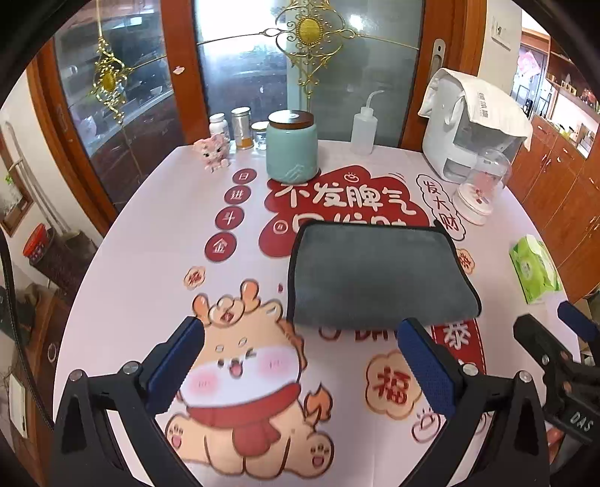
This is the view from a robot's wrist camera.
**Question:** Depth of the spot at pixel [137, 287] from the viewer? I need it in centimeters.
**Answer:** It's roughly 32.0 cm from the lens.

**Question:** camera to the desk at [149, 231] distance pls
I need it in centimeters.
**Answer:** 39.7 cm or so.

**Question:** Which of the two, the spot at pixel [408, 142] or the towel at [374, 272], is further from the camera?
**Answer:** I think the spot at pixel [408, 142].

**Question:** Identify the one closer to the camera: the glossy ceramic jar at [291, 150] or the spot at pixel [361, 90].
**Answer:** the glossy ceramic jar at [291, 150]

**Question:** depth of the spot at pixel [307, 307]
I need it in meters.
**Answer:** 0.275 m, roughly.

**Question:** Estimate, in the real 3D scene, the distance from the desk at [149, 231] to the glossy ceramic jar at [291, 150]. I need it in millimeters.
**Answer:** Roughly 324 mm.

